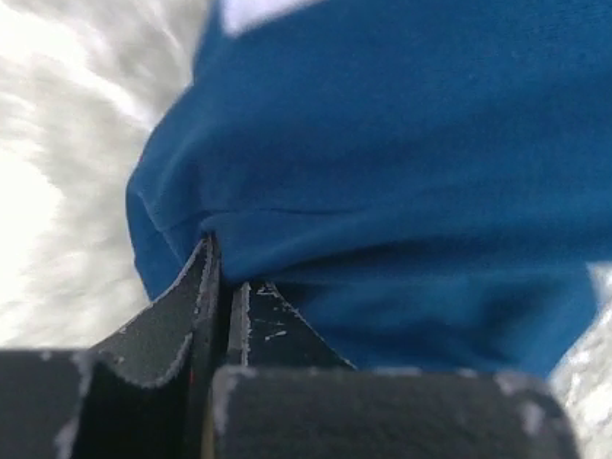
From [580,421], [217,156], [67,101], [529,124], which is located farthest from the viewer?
[580,421]

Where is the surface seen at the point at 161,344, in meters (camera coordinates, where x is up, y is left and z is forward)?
(-0.017, 0.021, 0.082)

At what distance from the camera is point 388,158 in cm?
12.1

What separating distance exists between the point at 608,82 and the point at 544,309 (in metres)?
0.147

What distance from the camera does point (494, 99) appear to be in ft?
0.363

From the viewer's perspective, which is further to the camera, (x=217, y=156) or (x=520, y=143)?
(x=217, y=156)

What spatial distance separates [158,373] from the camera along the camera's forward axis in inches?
2.74

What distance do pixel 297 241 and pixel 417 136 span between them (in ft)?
0.112

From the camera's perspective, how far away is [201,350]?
0.266 feet

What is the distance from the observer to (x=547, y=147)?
0.108 meters

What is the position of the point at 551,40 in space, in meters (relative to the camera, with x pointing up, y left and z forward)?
(0.034, -0.044, 0.105)

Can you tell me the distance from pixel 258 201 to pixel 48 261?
4.02 inches

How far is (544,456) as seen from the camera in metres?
0.032

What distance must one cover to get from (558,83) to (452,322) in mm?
124

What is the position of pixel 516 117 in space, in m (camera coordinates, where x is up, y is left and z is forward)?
(0.021, -0.039, 0.109)

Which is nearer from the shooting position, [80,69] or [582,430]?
[80,69]

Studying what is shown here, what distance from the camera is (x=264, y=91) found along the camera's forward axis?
0.447 ft

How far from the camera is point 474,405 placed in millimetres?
34

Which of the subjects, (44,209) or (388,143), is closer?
(388,143)

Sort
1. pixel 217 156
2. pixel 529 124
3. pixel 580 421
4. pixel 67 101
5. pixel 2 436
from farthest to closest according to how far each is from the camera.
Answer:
pixel 580 421 > pixel 67 101 > pixel 217 156 > pixel 529 124 > pixel 2 436

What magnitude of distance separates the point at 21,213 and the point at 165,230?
0.073m

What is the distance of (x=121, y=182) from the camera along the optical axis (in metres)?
0.201

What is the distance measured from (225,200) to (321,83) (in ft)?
0.122
